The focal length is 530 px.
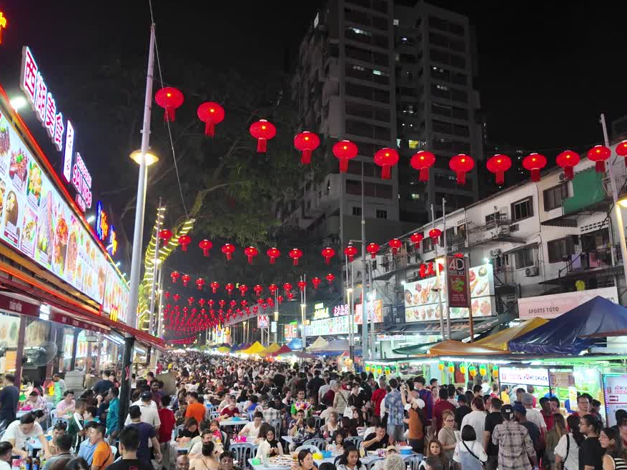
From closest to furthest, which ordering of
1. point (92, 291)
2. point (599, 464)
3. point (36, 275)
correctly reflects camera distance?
1. point (599, 464)
2. point (36, 275)
3. point (92, 291)

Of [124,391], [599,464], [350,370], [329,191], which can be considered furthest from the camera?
[329,191]

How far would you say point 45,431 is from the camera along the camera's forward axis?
43.5ft

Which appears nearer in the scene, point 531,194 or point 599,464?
point 599,464

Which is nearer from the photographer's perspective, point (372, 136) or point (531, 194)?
point (531, 194)

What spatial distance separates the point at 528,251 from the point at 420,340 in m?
11.5

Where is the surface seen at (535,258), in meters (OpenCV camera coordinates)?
(10.71, 1.11, 25.46)

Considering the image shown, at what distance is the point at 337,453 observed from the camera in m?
9.99

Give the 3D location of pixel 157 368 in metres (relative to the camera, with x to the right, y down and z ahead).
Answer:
(-10.42, 8.91, 35.52)

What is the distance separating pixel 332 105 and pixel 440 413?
48.8 metres

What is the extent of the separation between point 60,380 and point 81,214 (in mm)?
6508

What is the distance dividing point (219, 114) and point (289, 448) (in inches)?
299

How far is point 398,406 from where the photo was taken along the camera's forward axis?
13.3 metres

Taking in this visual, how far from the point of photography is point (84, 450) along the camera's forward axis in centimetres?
837

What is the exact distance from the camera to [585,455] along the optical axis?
7019 mm

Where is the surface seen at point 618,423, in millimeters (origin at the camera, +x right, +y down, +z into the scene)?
(4798, 2957, 8320)

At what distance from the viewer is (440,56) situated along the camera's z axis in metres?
64.3

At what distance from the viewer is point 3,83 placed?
32.9ft

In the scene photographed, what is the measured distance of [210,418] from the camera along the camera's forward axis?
47.5 feet

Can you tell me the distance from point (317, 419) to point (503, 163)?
7.84 m

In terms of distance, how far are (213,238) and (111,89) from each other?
1248 centimetres

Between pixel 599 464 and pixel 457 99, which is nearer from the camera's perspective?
pixel 599 464

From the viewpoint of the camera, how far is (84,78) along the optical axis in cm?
1798
